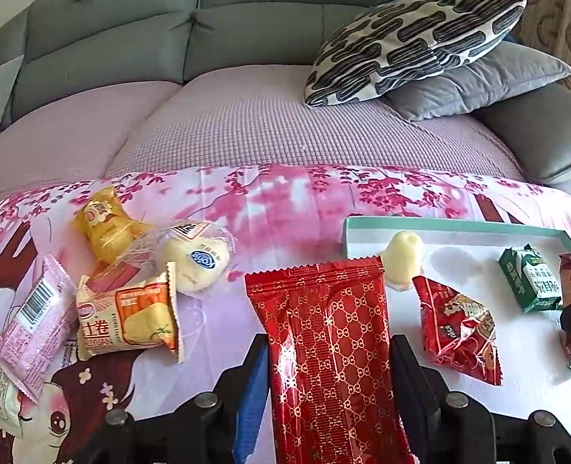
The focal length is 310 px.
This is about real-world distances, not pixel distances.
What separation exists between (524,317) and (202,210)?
0.34 m

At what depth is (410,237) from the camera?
0.23 meters

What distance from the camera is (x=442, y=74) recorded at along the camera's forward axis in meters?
0.45

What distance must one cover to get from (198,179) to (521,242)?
385 mm

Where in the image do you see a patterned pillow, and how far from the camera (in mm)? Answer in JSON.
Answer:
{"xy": [408, 39], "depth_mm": 396}

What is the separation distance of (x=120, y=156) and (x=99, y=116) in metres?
0.26

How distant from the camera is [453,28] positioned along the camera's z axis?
34.8 cm

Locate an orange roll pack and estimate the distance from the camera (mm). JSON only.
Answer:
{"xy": [128, 320], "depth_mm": 182}

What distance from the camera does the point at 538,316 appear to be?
209 mm

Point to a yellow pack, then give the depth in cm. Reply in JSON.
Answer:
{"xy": [104, 225], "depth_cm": 23.8}

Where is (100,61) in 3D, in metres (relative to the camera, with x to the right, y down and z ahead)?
(-0.600, -0.548, 0.735)

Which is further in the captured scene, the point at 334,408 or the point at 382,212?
the point at 382,212

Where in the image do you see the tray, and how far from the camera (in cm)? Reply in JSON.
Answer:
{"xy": [454, 222], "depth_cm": 26.6}

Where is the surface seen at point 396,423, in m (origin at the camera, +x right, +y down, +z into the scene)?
(0.036, 0.065, 0.085)

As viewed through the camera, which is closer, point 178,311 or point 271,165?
point 178,311

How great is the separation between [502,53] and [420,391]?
2.118 feet

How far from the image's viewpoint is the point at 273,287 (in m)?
0.12

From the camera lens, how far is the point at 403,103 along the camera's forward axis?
0.48m

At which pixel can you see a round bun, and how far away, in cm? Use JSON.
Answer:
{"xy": [196, 260], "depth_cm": 20.6}

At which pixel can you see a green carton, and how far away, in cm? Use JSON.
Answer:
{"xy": [532, 282], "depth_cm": 20.6}

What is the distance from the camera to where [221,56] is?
784 millimetres

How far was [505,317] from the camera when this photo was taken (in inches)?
8.35

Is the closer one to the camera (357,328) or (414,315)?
(357,328)
